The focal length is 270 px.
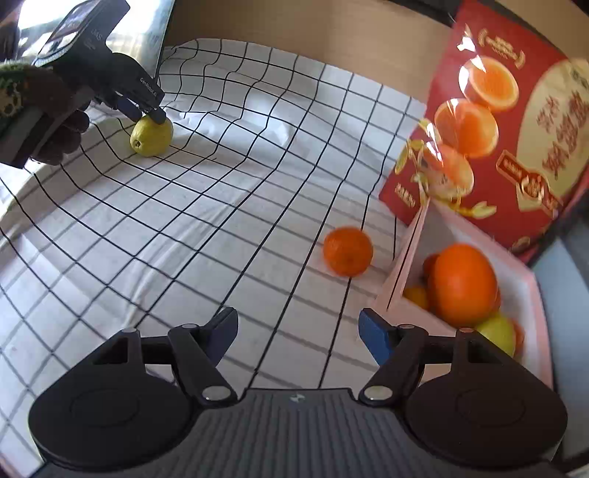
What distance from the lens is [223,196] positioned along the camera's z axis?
0.314m

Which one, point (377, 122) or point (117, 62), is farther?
point (377, 122)

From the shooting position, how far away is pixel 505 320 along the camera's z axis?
0.679 feet

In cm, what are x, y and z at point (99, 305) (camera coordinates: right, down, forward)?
(-16.0, 4.7, 17.8)

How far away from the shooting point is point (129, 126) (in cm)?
33.2

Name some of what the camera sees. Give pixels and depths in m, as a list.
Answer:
- green-yellow fruit [495,333]: 0.200 m
- pale pink box [408,264]: 0.212 m
- mandarin [347,250]: 0.251 m

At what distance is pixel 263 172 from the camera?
37.7cm

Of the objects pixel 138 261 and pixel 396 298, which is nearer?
pixel 396 298

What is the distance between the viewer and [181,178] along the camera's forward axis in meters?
0.320

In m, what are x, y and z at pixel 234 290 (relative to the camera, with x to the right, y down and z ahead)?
(-0.054, 0.037, 0.230)

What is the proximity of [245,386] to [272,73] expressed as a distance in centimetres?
44.6

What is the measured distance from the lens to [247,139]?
0.374 meters

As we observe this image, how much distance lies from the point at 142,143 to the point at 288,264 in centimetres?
25.5

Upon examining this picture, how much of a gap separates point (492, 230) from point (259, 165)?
1.118ft

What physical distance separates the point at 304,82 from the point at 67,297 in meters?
0.431

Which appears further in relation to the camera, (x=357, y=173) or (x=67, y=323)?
(x=357, y=173)

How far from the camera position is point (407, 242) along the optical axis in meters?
0.281

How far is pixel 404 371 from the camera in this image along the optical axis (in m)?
0.064
